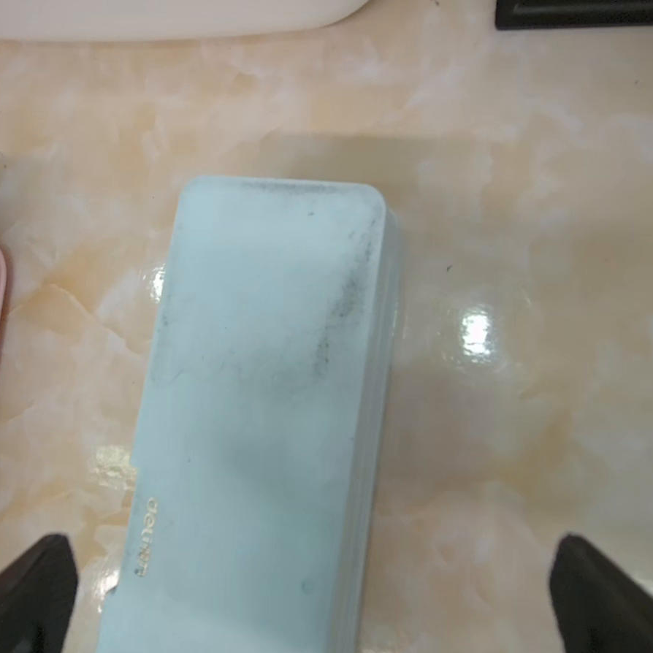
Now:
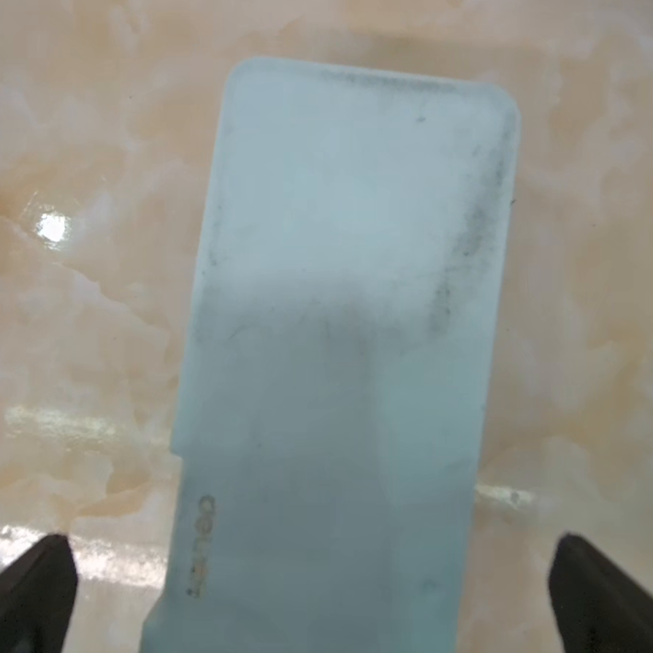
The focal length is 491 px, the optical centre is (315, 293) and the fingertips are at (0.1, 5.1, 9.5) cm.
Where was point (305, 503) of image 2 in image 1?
[219, 509]
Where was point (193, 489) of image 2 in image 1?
[143, 493]
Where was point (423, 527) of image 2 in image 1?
[304, 535]
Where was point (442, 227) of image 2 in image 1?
[324, 295]
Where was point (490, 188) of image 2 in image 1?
[361, 263]
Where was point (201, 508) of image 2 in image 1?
[149, 509]
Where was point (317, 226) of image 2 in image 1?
[235, 296]
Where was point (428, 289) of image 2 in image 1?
[312, 343]
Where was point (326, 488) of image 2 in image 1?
[234, 497]
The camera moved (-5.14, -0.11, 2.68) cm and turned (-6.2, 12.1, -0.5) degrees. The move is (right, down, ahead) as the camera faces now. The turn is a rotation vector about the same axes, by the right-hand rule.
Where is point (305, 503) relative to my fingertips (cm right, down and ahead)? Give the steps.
Match in image 1: (219, 509)
Lens distortion: small
Without the rotation = (219, 509) rotated by (6.2, -12.1, 0.5) degrees = (110, 459)
Parallax in x = 110 - 305 = -195 px
Pixels from centre = 110 - 315 = -205 px
Depth = (focal length × move right - pixels from centre × move ahead) / parallax = (491 × (-5.14) - (-205) × 2.68) / (-195) = (-2523.74 - (-549.4)) / (-195) = -1974.34 / (-195) = 10.1 cm
Right of the camera ≈ -0.2 cm
Down from the camera ≈ 4.0 cm
Offset = (right, down, depth) - fingertips = (-0.2, 4.0, 10.1) - (0.1, 5.1, 9.5) = (-0.3, -1.1, 0.6) cm
If I closed now, would that point be between the fingertips? maybe
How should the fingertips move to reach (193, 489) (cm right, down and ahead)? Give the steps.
Match in image 1: (143, 493)
Lens distortion: small
Without the rotation = (143, 493) rotated by (6.2, -12.1, 0.5) degrees = (23, 448)
Parallax in x = 23 - 193 = -170 px
Pixels from centre = 23 - 315 = -292 px
Depth = (focal length × move right - pixels from centre × move ahead) / parallax = (491 × (-5.14) - (-292) × 2.68) / (-170) = (-2523.74 - (-782.56)) / (-170) = -1741.18 / (-170) = 10.2 cm
Right of the camera ≈ -2.5 cm
Down from the camera ≈ 3.8 cm
Offset = (right, down, depth) - fingertips = (-2.5, 3.8, 10.2) - (0.1, 5.1, 9.5) = (-2.6, -1.3, 0.7) cm
If I closed now, would that point be between the fingertips? maybe
